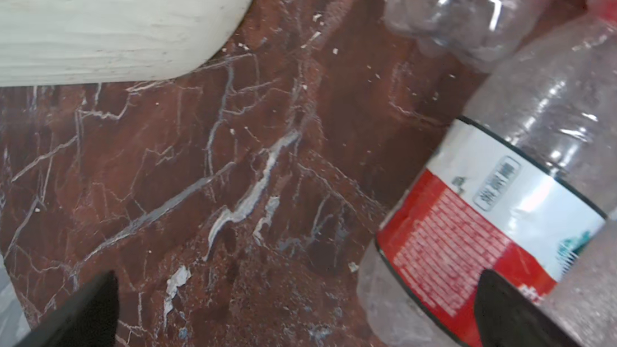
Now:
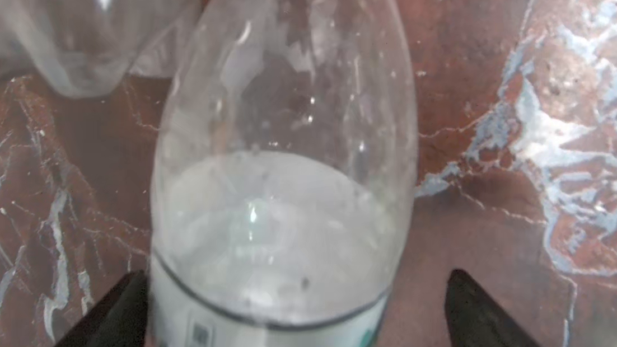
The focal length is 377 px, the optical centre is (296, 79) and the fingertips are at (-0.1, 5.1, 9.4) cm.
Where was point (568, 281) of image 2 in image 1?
out of view
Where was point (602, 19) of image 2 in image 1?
out of view
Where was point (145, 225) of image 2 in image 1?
[355, 176]
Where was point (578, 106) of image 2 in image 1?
out of view
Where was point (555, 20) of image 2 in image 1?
out of view
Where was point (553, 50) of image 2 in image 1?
out of view
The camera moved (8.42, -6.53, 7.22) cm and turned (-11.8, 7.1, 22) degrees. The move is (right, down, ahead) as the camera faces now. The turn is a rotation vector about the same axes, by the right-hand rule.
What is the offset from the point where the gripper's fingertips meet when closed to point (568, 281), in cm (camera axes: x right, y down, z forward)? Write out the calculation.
Match in image 1: out of view, so can't triangulate
Estimated depth ≈ 11.1 cm
Right of the camera ≈ 8.0 cm
Down from the camera ≈ 5.6 cm
From the fingertips = (right, down, depth) - fingertips = (8.0, 5.6, 11.1) - (-0.1, 5.1, 9.4) = (8.1, 0.5, 1.7) cm
Between the fingers? no
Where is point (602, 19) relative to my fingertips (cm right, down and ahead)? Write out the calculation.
Match in image 1: out of view, so can't triangulate
Estimated depth ≈ 9.0 cm
Right of the camera = (x - centre x) * depth / focal length = (602 - 296) * 9.0 / 377 = 7.3 cm
Down from the camera = (y - centre y) * depth / focal length = (19 - 79) * 9.0 / 377 = -1.4 cm
From the fingertips = (right, down, depth) - fingertips = (7.3, -1.4, 9.0) - (-0.1, 5.1, 9.4) = (7.4, -6.5, -0.4) cm
Between the fingers? no
